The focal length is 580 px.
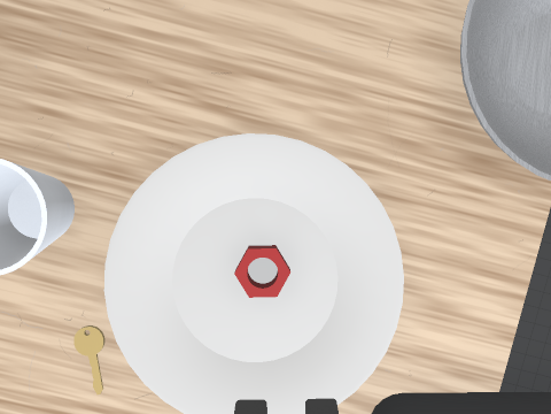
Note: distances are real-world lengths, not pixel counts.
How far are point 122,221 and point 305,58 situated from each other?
0.538ft

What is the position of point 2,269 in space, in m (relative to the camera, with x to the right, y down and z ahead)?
(-0.151, 0.035, 0.323)

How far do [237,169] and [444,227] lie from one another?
14.9 centimetres

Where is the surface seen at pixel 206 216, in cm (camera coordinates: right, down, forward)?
(-4.7, 0.7, 39.5)

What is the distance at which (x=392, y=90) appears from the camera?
1.299ft

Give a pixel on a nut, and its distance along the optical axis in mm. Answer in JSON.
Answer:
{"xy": [260, 288], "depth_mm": 382}

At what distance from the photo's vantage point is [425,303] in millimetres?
405

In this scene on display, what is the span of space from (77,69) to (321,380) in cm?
26.6

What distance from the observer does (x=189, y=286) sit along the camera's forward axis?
1.306 feet

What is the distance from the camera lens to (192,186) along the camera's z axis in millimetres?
387

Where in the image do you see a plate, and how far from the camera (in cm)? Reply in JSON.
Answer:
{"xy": [206, 306], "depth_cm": 39.9}

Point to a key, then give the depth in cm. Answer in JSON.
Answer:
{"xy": [91, 351], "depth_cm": 40.0}

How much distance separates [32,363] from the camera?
404 millimetres

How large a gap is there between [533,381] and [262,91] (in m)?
0.278

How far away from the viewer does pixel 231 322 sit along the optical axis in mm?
400

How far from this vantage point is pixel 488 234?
0.403 meters

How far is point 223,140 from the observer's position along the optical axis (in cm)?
38.0
